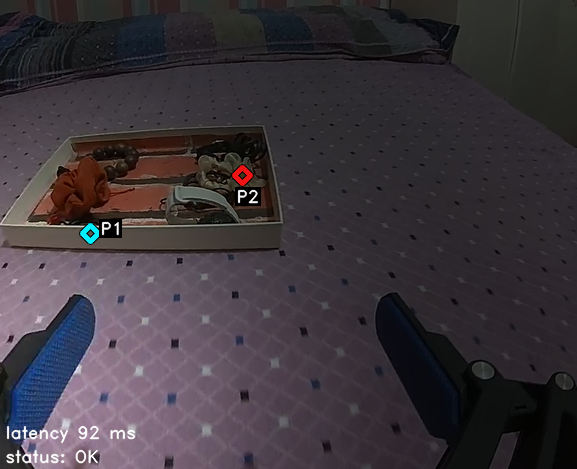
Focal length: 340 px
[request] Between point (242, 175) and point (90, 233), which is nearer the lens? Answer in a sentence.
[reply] It looks like point (90, 233) is nearer.
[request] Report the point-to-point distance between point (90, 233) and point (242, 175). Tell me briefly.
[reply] ~200 millimeters
